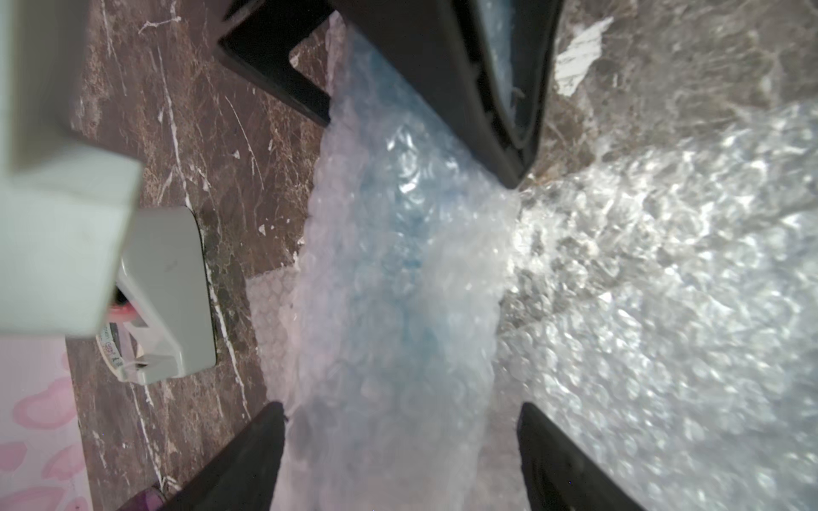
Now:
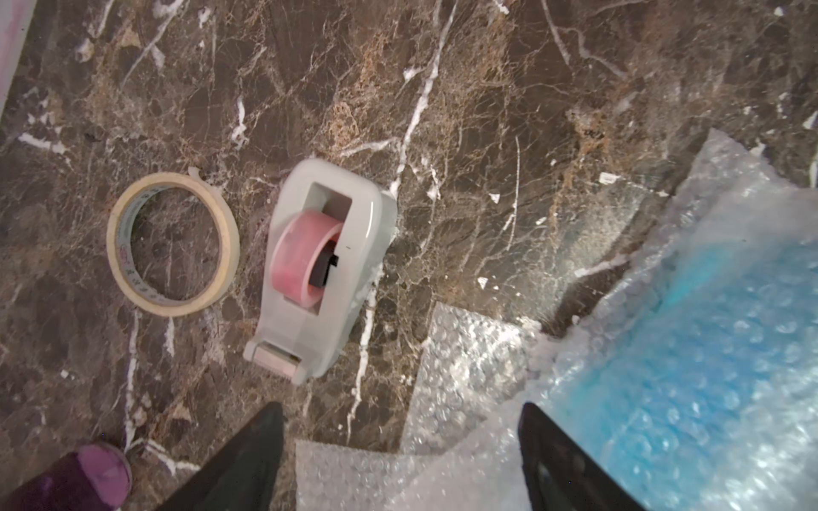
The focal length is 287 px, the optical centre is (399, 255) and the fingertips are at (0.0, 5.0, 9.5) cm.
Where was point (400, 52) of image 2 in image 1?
[151, 107]
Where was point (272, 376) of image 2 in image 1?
[195, 394]
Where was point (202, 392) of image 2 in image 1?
[173, 426]
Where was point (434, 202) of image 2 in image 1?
[209, 192]
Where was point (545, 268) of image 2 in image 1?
[293, 182]
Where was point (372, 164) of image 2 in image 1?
[172, 196]
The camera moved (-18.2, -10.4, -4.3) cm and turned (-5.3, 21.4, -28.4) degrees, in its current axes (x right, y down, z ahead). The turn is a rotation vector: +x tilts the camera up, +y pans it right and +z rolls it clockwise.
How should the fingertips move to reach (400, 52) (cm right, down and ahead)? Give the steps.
Match in image 1: (151, 107)
Lens distortion: small
With the camera's turn undone = (151, 107) rotated by (5.3, -21.4, 28.4) degrees = (30, -223)
Parallax in x = 30 - 400 = -370 px
Pixels from centre = 30 - 399 = -369 px
Depth = (focal length * move right - pixels from centre * move ahead) / parallax = (287 * (-18.2) - (-369) * (-4.3)) / (-370) = (-5223.4 - 1586.7) / (-370) = -6810.1 / (-370) = 18.4 cm
Right of the camera ≈ 0.1 cm
Down from the camera ≈ -12.2 cm
From the fingertips = (right, down, depth) - fingertips = (0.1, -12.2, 18.4) - (0.0, 5.0, 9.5) = (0.1, -17.2, 8.9) cm
Between the fingers? no
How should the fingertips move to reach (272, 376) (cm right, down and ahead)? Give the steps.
Match in image 1: (195, 394)
Lens distortion: small
With the camera's turn undone = (195, 394) rotated by (5.3, -21.4, 28.4) degrees = (-94, 225)
Parallax in x = -94 - 272 = -366 px
Pixels from centre = -94 - 399 = -493 px
Depth = (focal length * move right - pixels from centre * move ahead) / parallax = (287 * (-18.2) - (-493) * (-4.3)) / (-366) = (-5223.4 - 2119.9) / (-366) = -7343.3 / (-366) = 20.1 cm
Right of the camera ≈ -8.9 cm
Down from the camera ≈ 8.0 cm
From the fingertips = (right, down, depth) - fingertips = (-8.9, 8.0, 20.1) - (0.0, 5.0, 9.5) = (-8.9, 3.0, 10.6) cm
Between the fingers? no
